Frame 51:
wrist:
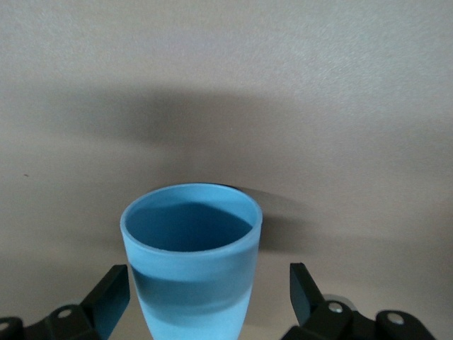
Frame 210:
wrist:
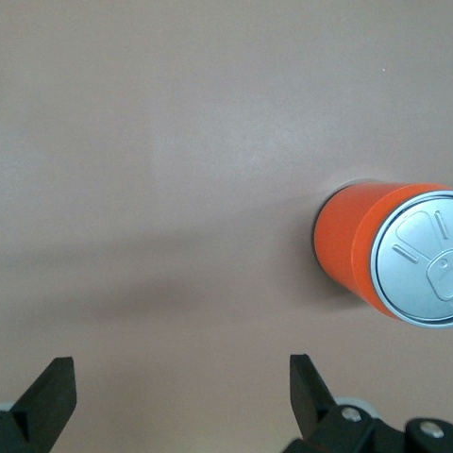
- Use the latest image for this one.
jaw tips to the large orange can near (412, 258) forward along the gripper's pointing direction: 25.9 centimeters
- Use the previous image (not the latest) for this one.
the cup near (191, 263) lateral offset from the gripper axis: Left 0.7 centimeters
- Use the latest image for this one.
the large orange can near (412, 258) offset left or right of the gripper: Right 25.3 centimeters
